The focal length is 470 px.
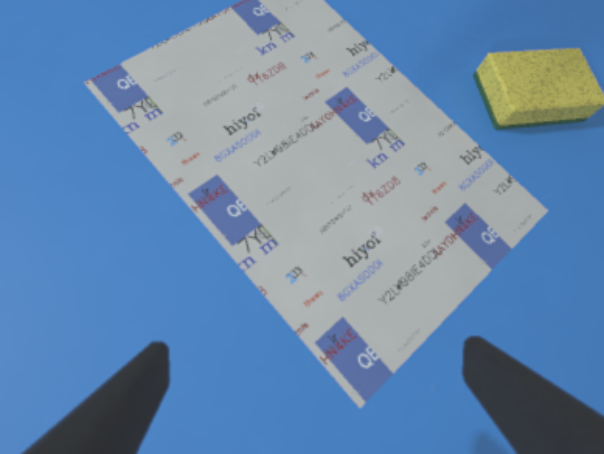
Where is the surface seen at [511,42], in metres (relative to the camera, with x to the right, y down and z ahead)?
(0.192, -0.169, 0.422)

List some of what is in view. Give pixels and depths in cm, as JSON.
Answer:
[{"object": "sponge", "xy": [538, 87], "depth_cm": 36.7}]

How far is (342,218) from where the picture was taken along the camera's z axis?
0.333 m

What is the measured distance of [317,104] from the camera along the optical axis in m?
0.366

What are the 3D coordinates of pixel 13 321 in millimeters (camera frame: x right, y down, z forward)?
(-169, 54, 278)

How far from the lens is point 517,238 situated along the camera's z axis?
0.348 meters

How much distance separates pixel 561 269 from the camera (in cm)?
34.4

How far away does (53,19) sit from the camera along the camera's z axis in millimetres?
359

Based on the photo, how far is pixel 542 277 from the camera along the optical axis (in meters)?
0.339

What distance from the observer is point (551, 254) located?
1.140 feet

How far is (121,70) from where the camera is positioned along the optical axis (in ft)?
1.151
